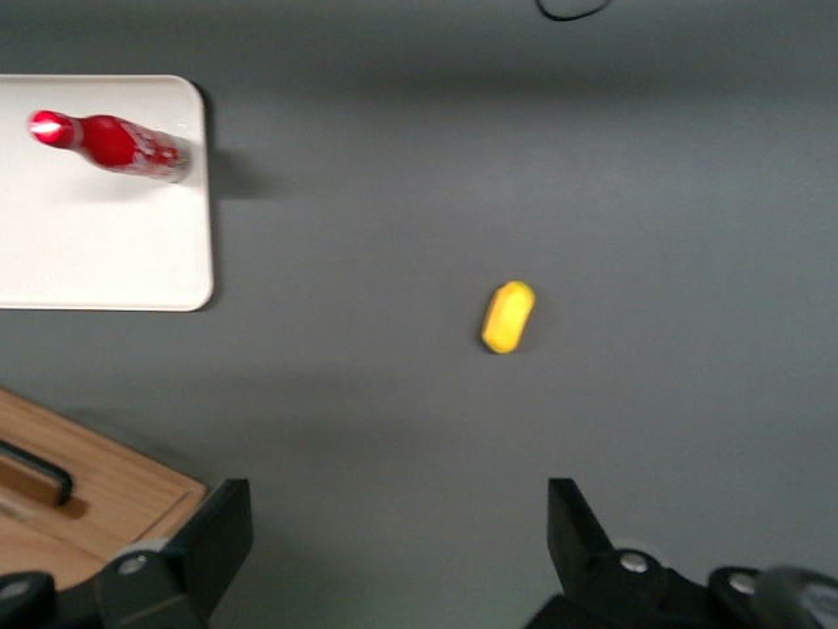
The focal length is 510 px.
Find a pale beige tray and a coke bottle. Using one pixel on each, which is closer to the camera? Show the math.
Pale beige tray: at (92, 250), depth ≈ 60.3 cm
Coke bottle: at (119, 146), depth ≈ 46.2 cm
Depths: 46.2 < 60.3
Closer: coke bottle
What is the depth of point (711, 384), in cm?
60.7
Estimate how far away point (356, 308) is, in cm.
60.5
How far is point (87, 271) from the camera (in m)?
0.607
